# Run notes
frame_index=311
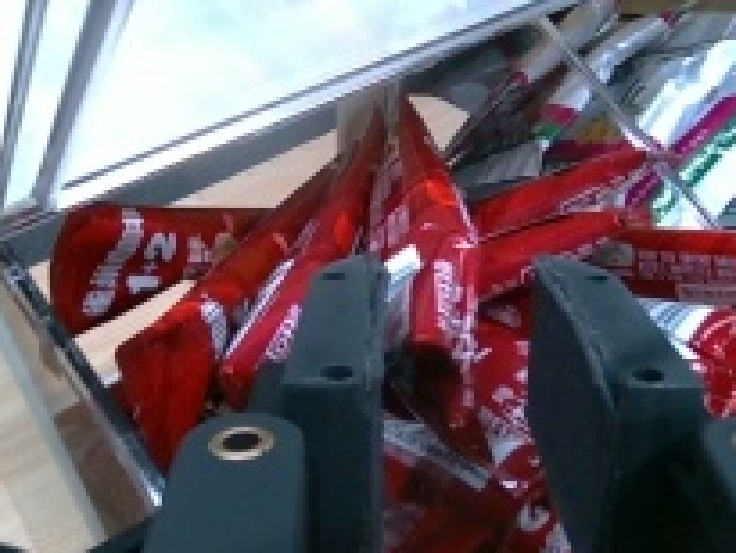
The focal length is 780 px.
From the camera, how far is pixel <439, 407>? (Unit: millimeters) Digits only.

96

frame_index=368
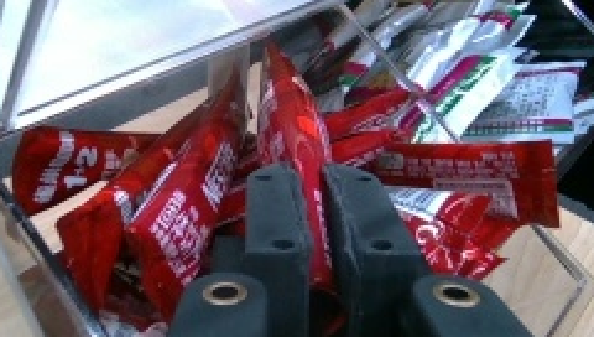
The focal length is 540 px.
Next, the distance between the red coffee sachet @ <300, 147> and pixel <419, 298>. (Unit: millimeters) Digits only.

68

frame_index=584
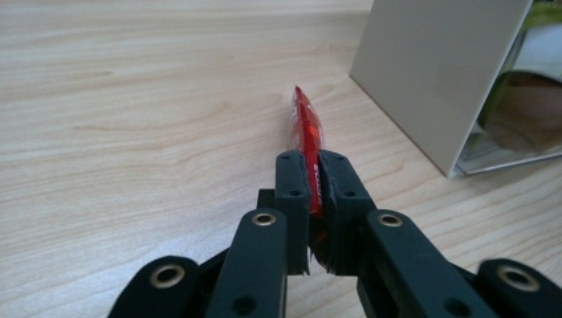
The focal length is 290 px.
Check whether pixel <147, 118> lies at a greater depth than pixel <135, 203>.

Yes.

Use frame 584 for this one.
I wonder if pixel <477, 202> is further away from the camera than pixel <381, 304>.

Yes.

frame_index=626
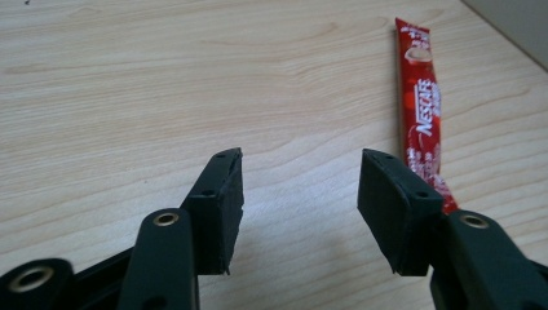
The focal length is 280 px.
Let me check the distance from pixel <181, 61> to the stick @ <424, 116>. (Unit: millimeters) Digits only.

145

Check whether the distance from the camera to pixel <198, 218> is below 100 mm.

Yes.

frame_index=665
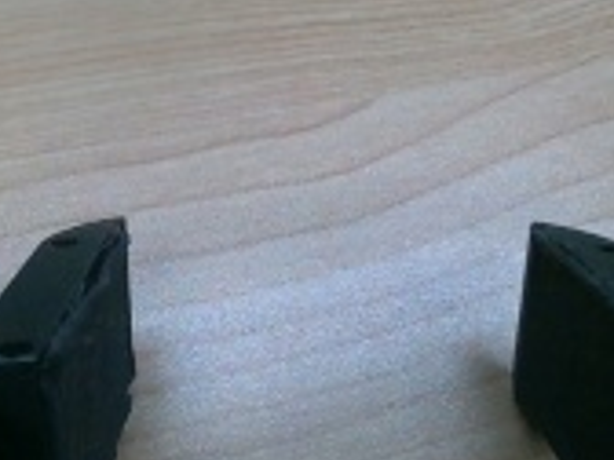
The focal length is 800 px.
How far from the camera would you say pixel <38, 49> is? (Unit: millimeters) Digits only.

136

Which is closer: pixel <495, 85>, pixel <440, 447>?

pixel <440, 447>

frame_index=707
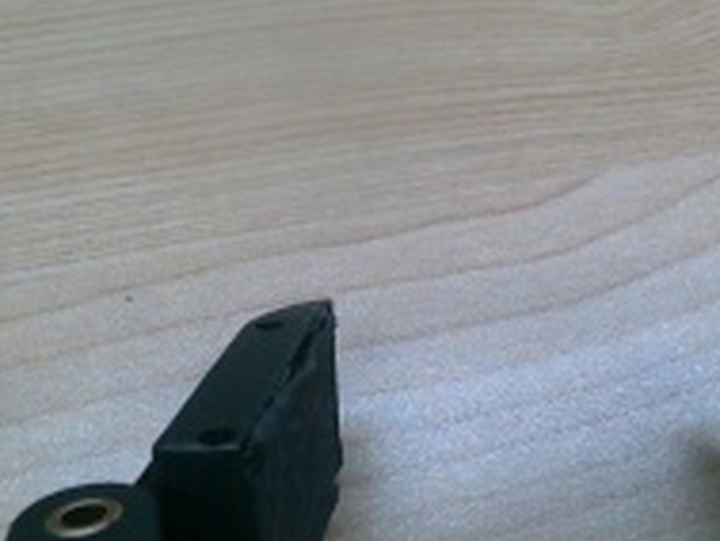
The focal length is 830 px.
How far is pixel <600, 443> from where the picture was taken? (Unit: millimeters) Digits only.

106

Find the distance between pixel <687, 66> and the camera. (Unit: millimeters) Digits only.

143

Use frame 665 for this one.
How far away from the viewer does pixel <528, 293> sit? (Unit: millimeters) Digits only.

93

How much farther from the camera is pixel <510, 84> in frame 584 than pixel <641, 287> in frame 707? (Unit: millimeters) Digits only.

37

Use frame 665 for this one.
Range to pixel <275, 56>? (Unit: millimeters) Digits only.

139

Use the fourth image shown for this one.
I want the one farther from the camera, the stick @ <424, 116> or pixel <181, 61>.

pixel <181, 61>

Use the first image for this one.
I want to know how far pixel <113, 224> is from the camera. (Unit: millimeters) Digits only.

125

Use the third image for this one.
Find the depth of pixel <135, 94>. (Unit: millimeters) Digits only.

205

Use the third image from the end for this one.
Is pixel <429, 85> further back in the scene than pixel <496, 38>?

No.

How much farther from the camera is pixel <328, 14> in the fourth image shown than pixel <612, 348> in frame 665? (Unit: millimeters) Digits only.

138

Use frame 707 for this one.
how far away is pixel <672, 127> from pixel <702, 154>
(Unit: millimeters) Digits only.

7

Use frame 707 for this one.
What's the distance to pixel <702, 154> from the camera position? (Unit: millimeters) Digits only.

132

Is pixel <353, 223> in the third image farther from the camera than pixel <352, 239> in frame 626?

No.

